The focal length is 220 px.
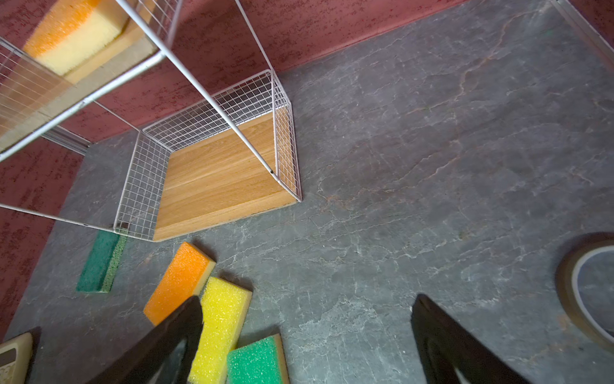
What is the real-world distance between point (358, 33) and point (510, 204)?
1.240ft

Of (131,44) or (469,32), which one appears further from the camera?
(469,32)

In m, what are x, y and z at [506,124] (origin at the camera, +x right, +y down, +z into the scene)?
(0.261, -0.075, 0.276)

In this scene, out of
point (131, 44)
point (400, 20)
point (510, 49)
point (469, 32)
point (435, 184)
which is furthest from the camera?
point (400, 20)

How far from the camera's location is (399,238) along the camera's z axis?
27.0 cm

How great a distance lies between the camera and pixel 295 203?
0.33m

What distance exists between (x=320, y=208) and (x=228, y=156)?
0.693 ft

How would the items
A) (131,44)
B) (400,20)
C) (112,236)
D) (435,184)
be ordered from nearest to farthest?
1. (131,44)
2. (435,184)
3. (400,20)
4. (112,236)

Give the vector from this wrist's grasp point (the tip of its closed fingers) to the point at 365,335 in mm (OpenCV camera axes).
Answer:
(72, 108, 151)

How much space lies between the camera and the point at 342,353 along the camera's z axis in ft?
0.81

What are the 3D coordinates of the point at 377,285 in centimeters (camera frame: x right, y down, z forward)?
(8.9, 11.2, 25.9)

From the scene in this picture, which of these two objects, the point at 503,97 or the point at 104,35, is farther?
the point at 503,97

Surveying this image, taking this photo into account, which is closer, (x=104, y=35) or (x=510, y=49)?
(x=104, y=35)

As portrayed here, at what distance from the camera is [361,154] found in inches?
13.10

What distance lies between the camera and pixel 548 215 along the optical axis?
228 millimetres

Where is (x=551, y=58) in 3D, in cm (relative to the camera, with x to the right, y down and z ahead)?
(33.0, -15.9, 28.6)

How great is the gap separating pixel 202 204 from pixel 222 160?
0.09 meters

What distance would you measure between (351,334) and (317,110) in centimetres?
32.7

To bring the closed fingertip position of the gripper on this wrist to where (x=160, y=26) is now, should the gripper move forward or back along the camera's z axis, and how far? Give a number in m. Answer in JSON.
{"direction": "forward", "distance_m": 0.042}

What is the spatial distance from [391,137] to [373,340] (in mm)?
250

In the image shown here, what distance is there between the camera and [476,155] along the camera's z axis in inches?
10.81

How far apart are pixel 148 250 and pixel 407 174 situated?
0.48 m

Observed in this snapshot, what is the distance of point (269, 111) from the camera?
0.43 m

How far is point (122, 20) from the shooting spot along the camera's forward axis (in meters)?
0.14

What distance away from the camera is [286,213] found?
340 millimetres

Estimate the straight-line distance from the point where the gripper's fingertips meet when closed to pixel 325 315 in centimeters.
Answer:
20.1

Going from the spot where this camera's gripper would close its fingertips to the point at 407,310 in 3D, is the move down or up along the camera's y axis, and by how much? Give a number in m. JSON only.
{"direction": "down", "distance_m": 0.079}
